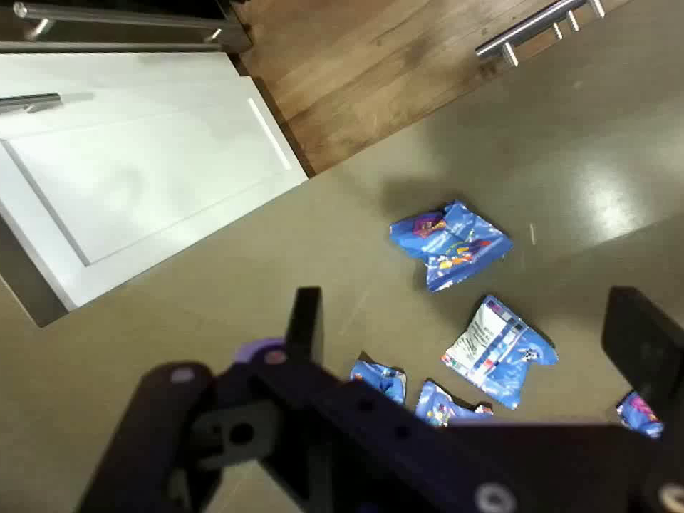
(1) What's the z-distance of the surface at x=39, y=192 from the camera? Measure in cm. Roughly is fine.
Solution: Roughly 67 centimeters.
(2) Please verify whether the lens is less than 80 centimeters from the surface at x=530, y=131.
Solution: yes
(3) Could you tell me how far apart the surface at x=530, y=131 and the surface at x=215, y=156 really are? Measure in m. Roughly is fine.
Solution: Roughly 0.75 meters in a straight line.
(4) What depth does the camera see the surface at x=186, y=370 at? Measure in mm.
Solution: 110 millimeters from the camera.
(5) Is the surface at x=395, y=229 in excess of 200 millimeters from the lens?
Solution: yes
